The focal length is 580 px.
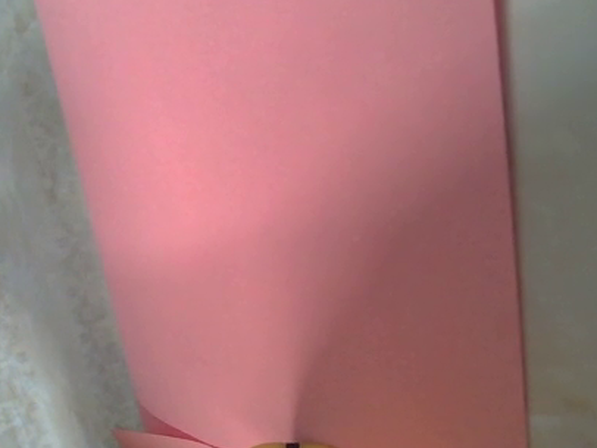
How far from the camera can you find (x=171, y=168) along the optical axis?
10.4 centimetres

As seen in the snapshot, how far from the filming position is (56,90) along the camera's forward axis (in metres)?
0.138

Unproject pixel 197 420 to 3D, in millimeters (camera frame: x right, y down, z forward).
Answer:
(-21, 41, 119)

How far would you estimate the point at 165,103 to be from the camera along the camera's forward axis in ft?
0.333

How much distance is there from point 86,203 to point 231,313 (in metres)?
0.062

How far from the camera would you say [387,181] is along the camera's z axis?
0.223ft

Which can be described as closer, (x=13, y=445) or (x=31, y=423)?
(x=31, y=423)

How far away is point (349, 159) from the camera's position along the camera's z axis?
0.072 m

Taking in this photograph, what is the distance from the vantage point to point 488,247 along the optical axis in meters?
0.060

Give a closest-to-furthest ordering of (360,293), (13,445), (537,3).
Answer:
1. (537,3)
2. (360,293)
3. (13,445)

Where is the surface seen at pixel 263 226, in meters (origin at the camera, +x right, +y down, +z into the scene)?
(-0.005, 0.001, 0.087)

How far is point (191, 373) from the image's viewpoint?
0.116 meters

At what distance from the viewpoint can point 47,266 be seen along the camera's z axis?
0.175 m

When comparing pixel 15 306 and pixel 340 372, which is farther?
pixel 15 306

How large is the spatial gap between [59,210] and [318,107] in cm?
10.7

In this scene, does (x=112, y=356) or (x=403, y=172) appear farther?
(x=112, y=356)

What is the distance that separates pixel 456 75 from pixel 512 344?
0.093ft

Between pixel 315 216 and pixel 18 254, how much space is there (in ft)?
0.513

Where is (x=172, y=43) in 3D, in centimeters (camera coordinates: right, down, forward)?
(-2.0, -2.9, 9.5)

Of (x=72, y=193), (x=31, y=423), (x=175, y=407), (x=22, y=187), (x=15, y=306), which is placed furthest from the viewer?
(x=31, y=423)

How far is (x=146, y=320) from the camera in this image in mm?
128

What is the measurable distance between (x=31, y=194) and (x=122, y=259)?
0.196ft

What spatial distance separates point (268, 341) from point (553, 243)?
0.167 ft
